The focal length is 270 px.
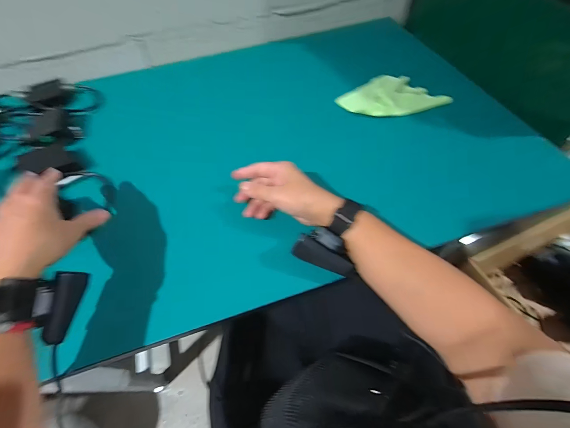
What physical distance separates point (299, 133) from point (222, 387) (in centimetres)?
47.4

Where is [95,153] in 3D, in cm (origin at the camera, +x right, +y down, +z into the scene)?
(-33.5, -10.7, 48.1)

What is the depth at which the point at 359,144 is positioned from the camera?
0.51 m

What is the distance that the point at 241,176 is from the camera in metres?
0.39

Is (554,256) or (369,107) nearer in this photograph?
(369,107)

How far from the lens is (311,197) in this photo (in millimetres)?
326

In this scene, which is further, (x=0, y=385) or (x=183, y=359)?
(x=183, y=359)

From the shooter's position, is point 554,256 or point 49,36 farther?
point 554,256

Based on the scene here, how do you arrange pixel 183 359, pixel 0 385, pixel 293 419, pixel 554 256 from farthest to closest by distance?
pixel 183 359 → pixel 554 256 → pixel 293 419 → pixel 0 385

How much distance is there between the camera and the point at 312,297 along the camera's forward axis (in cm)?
52.5

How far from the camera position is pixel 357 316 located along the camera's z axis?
481mm

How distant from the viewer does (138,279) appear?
39.3 centimetres

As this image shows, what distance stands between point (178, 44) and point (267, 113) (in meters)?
0.28

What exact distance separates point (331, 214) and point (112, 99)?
0.54 metres

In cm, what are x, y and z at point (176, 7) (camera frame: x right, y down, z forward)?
(-23.0, -43.9, 57.8)

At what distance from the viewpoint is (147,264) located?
1.347ft

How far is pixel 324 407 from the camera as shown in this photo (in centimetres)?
30.1

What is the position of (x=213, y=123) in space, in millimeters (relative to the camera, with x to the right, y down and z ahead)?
(-144, -183, 551)

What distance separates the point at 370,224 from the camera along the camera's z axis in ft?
1.01

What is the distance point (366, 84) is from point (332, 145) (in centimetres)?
13.8

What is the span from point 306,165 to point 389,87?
0.22m

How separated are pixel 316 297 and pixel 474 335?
30.8 cm

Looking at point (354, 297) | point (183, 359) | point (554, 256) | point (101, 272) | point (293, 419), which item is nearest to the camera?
point (293, 419)
